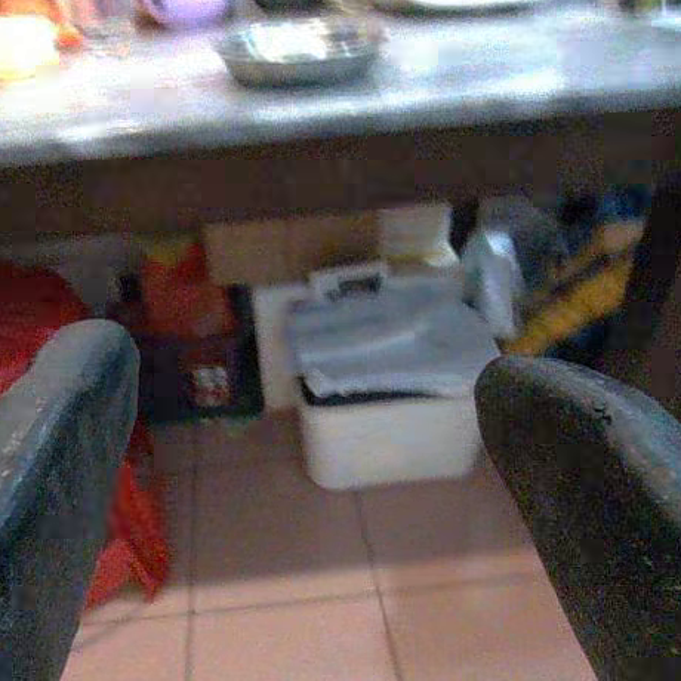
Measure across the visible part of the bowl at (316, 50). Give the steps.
Real size ~ 13.7 cm
Endpoints: (220, 56), (379, 47)
Apparent size = sqrt((379 - 220)**2 + (56 - 47)**2) = 159 px
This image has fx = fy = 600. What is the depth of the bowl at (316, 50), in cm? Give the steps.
Distance from the camera = focal length * real size / apparent size = 600 * 13.7 / 159 = 51.7 cm
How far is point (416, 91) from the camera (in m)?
0.481
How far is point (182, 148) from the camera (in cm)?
44.3
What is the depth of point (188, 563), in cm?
96.8
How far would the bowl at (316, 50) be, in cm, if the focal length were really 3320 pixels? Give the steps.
Distance from the camera = focal length * real size / apparent size = 3320 * 13.7 / 159 = 286.1 cm
